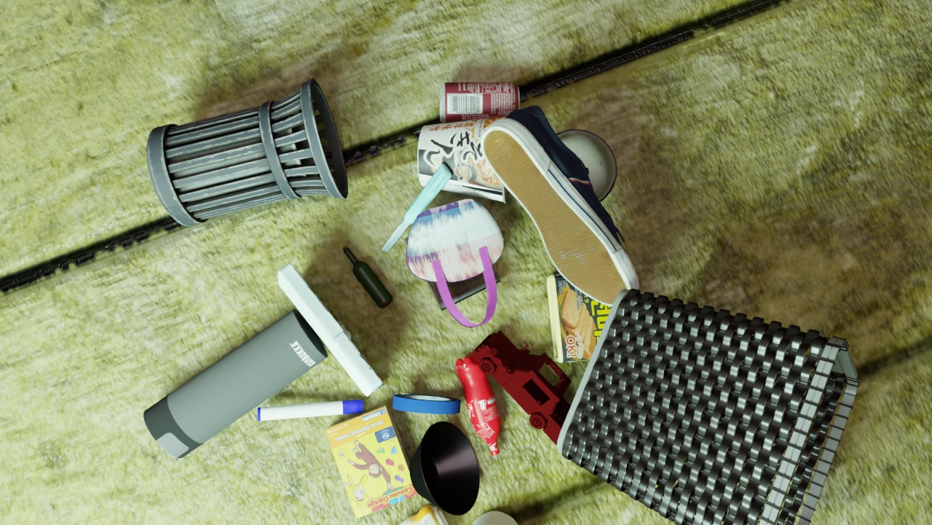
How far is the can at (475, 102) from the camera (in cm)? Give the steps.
Edge pixels: (439, 103), (520, 101)
Actual span ≈ 11.7 cm
Span in the image = sqrt((520 - 439)^2 + (103 - 101)^2) = 81 px
Focal length ≈ 670 px
Depth = focal length * actual span / span in the image = 670 * 11.7 / 81 = 96.8 cm
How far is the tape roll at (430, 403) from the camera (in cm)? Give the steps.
Edge pixels: (392, 402), (460, 407)
Actual span ≈ 9.3 cm
Span in the image = sqrt((460 - 392)^2 + (407 - 402)^2) = 68 px
Depth = focal length * actual span / span in the image = 670 * 9.3 / 68 = 91.6 cm
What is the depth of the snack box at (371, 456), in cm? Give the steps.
Edge pixels: (353, 417), (386, 507)
Actual span ≈ 13.3 cm
Span in the image = sqrt((386 - 353)^2 + (507 - 417)^2) = 96 px
Depth = focal length * actual span / span in the image = 670 * 13.3 / 96 = 92.8 cm
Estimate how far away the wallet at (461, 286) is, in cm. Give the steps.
Edge pixels: (425, 281), (498, 281)
Actual span ≈ 10.5 cm
Span in the image = 498 - 425 = 73 px
Depth = focal length * actual span / span in the image = 670 * 10.5 / 73 = 96.4 cm
